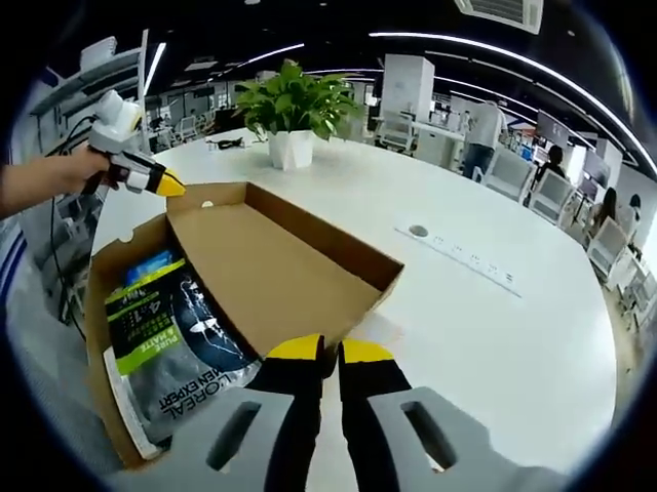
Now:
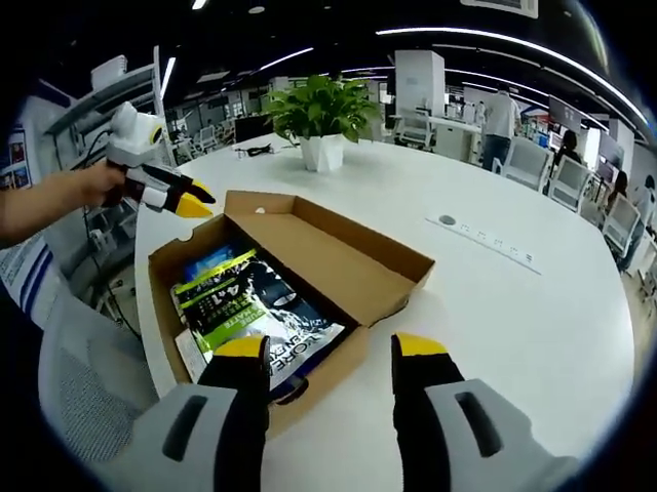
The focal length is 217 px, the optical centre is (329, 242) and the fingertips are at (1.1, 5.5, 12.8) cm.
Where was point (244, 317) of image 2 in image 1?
[159, 341]
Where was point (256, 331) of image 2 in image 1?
[170, 360]
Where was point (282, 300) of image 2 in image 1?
[200, 326]
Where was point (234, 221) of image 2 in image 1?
[171, 224]
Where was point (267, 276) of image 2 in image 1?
[191, 293]
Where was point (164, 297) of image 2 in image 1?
[100, 304]
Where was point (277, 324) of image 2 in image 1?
[191, 355]
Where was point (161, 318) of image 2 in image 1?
[92, 328]
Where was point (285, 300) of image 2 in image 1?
[203, 327]
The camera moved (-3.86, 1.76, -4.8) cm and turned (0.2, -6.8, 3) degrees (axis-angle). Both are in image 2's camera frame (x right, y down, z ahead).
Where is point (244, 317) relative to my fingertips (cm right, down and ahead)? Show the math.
Same point in image 1: (159, 341)
Lens distortion: too large to triangulate
Depth by eye: about 18.6 cm
Right of the camera: about -8.0 cm
Down from the camera: about 7.1 cm
From the fingertips = (right, down, depth) - fingertips = (-8.0, 7.1, 18.6) - (1.1, 5.5, 12.8) = (-9.1, 1.6, 5.8) cm
Between the fingers? no
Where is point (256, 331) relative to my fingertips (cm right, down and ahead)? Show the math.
Same point in image 1: (170, 360)
Lens distortion: too large to triangulate
Depth by eye: about 17.5 cm
Right of the camera: about -6.5 cm
Down from the camera: about 8.0 cm
From the fingertips = (right, down, depth) - fingertips = (-6.5, 8.0, 17.5) - (1.1, 5.5, 12.8) = (-7.6, 2.5, 4.7) cm
Between the fingers? no
